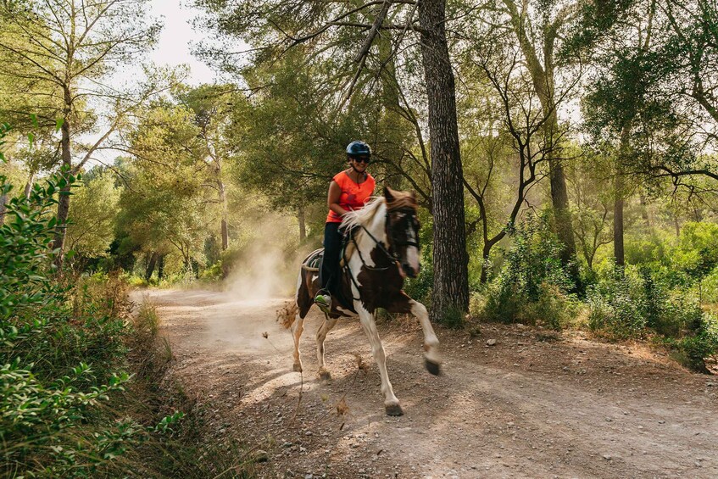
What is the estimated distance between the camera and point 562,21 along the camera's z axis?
12.9 meters

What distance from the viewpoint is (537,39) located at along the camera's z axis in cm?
1347

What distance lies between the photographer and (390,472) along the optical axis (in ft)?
13.7

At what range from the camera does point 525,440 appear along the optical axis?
473 cm

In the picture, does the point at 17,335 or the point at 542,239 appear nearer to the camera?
the point at 17,335

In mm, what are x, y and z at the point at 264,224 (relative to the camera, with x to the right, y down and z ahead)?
(-8229, -1334, 35938)

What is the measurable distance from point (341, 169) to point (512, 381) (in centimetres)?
863

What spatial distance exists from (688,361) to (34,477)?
894 cm

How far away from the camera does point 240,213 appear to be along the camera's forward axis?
34.3 metres

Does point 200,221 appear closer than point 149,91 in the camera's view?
No

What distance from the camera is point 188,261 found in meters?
39.3

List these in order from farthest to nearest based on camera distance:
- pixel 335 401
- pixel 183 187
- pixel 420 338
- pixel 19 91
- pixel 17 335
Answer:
pixel 183 187 > pixel 19 91 > pixel 420 338 > pixel 335 401 > pixel 17 335

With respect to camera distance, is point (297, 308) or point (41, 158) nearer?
point (297, 308)

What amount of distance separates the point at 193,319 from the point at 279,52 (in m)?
9.53

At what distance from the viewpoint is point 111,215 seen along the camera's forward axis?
139 ft

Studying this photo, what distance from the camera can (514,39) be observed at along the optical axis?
13.5 m

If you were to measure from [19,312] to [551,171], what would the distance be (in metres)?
17.0

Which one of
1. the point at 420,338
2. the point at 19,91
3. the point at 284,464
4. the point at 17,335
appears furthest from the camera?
the point at 19,91

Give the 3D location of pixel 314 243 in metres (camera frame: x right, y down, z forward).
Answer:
(-2.53, 0.24, 23.61)

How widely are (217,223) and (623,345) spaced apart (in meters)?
39.4

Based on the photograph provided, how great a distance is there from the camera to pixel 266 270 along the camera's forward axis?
2933 centimetres

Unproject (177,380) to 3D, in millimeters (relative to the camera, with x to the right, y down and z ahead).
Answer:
(-3306, 2564, 7488)

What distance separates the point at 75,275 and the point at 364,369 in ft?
23.5
